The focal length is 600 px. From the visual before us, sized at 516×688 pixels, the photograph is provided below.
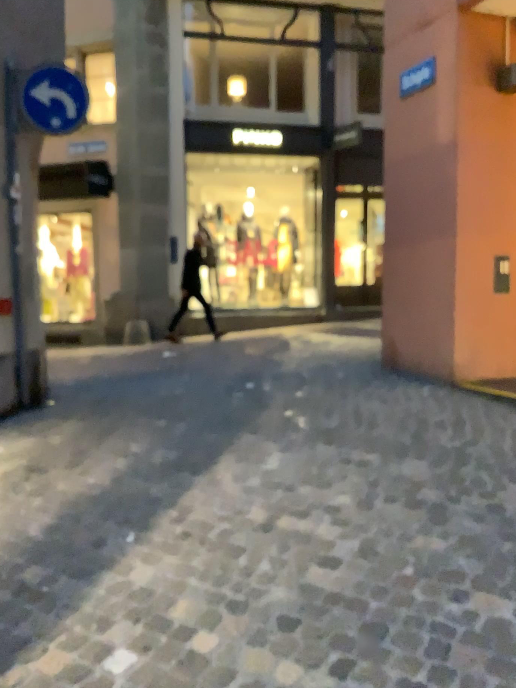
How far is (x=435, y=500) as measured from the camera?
110 inches

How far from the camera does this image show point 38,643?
1969mm

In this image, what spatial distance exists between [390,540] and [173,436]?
6.04 ft

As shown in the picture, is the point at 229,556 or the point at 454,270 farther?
the point at 454,270

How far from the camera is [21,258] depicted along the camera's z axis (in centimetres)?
472

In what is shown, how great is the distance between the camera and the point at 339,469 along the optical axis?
3.23 meters

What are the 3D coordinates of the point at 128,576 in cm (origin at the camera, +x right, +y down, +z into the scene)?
(-50, 89, 233)

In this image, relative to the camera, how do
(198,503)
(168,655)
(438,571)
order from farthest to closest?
(198,503) → (438,571) → (168,655)

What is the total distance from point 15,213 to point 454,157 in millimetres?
3429

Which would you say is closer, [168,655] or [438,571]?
[168,655]

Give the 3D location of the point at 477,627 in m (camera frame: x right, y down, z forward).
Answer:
(0.69, 0.89, 1.91)

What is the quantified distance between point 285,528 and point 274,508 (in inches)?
8.0

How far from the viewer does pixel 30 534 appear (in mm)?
2744

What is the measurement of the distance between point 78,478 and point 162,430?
82 cm

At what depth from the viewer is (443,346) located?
4847mm

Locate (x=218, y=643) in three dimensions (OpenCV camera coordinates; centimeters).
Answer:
(-12, 95, 192)

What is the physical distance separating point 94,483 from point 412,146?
3.64 meters

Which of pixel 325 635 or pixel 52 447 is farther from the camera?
pixel 52 447

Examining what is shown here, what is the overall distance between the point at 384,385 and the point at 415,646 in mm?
3059

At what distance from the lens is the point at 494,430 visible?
369 centimetres

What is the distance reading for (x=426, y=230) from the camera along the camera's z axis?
4915 mm

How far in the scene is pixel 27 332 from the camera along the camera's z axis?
15.8 feet

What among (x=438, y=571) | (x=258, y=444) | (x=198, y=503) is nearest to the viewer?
(x=438, y=571)
